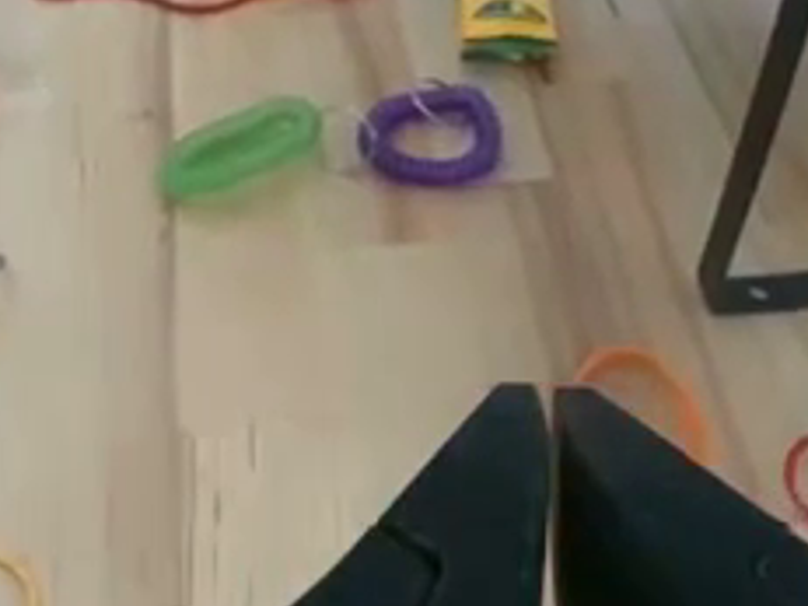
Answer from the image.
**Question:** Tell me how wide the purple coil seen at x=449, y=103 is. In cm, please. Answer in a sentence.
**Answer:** In reality, the purple coil seen at x=449, y=103 is 5.2cm wide.

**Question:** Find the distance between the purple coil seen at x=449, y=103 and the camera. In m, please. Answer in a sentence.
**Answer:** The z-distance from the camera to the purple coil seen at x=449, y=103 is 0.426m.

